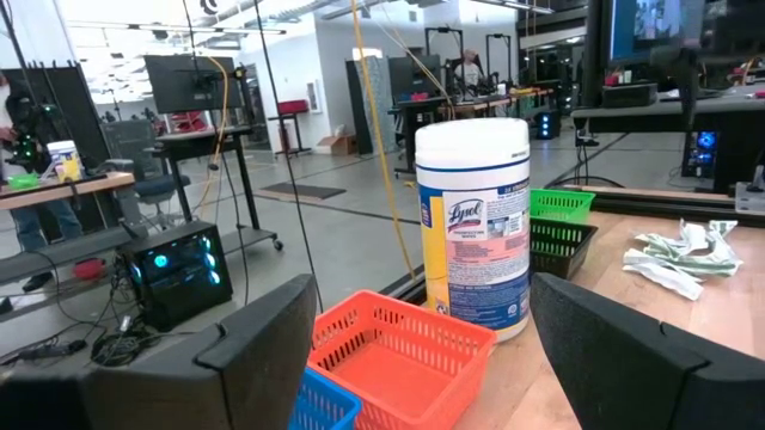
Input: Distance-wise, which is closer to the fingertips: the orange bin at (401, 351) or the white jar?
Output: Closest is the white jar.
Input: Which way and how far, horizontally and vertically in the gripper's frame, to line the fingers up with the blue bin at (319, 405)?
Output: Move 6 centimetres to the left and 16 centimetres down.
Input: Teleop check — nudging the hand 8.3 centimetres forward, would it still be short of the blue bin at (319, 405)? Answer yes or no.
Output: Yes
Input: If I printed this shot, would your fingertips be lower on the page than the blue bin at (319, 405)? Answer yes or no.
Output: No.
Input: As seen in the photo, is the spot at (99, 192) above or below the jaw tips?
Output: The spot at (99, 192) appears above the jaw tips in the photo.
